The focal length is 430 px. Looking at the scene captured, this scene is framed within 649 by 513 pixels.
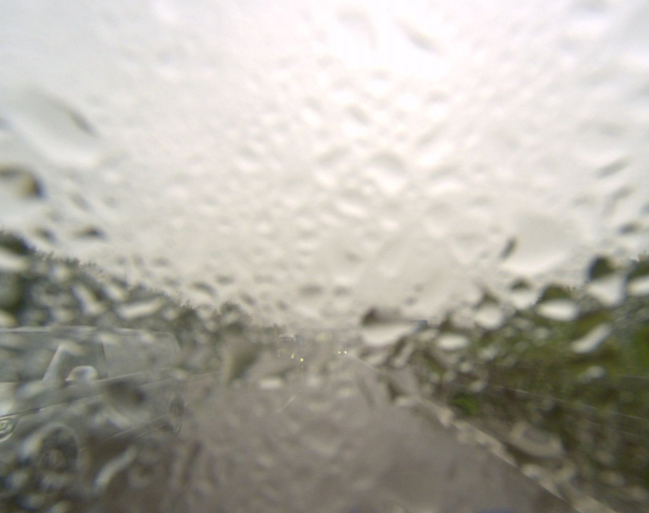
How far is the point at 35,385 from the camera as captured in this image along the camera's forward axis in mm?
4694

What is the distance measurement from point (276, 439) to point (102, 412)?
10.6 feet

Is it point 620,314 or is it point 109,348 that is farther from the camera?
point 620,314

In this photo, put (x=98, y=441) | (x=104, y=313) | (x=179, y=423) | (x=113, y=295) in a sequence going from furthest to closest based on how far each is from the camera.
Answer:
(x=113, y=295), (x=104, y=313), (x=179, y=423), (x=98, y=441)

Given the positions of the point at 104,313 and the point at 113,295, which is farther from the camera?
the point at 113,295

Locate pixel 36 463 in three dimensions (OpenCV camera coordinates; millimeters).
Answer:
(-2805, 2001, 4014)

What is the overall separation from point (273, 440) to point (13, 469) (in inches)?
171

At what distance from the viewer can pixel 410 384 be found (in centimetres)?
1792

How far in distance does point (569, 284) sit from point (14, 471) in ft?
225

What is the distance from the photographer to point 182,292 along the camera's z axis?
55637mm

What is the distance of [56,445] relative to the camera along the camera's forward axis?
4.36 metres

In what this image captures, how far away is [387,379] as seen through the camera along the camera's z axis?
20.3m

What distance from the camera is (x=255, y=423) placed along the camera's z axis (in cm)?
935

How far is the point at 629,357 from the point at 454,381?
6.41 meters

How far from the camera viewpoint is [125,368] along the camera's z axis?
20.2 feet

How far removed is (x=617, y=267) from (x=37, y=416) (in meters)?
58.2

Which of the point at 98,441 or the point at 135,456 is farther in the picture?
the point at 135,456

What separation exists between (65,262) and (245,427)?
3289 cm

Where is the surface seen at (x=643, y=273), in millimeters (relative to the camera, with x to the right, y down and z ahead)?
(32190, 1876, 43222)

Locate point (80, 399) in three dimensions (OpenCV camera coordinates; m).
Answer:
(-2.83, 1.67, 4.92)

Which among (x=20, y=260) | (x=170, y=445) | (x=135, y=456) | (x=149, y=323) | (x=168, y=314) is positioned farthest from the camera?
(x=168, y=314)

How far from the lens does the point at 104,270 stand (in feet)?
128

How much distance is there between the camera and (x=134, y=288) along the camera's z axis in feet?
146
